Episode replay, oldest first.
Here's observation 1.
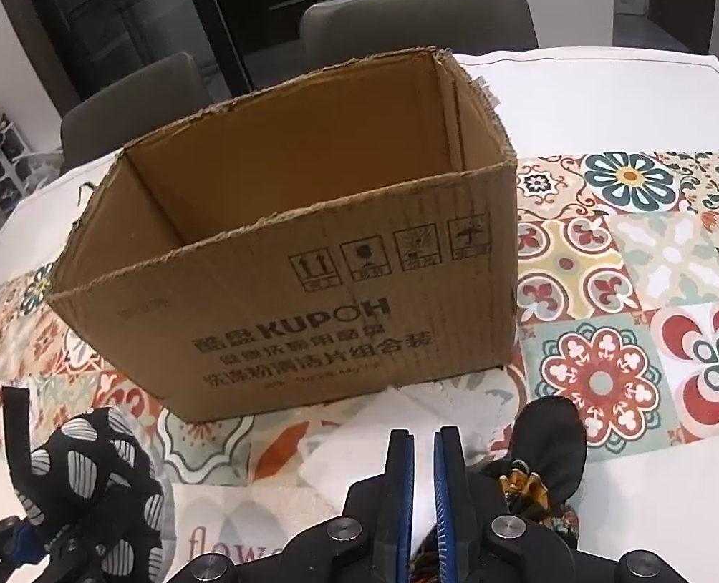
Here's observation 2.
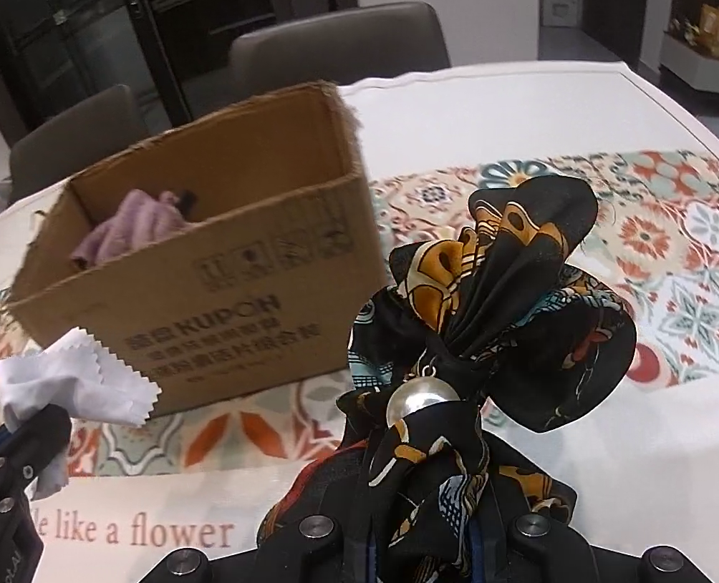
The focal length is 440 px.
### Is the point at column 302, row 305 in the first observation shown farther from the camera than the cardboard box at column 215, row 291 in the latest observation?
no

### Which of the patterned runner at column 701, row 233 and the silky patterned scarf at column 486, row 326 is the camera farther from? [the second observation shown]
the patterned runner

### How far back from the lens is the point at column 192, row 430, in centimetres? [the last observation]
30.9 cm

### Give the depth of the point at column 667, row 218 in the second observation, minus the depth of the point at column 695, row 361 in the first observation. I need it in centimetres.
12.8 cm

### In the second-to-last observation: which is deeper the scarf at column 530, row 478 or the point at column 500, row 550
the scarf at column 530, row 478

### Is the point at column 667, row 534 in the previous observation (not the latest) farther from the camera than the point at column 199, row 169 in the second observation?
no

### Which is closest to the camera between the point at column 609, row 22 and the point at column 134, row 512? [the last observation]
the point at column 134, row 512

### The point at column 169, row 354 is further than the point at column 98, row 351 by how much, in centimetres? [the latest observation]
8.9 cm

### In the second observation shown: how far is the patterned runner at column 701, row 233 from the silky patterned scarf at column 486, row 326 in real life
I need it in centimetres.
38.7 cm

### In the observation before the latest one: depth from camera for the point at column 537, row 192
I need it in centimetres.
36.0 cm

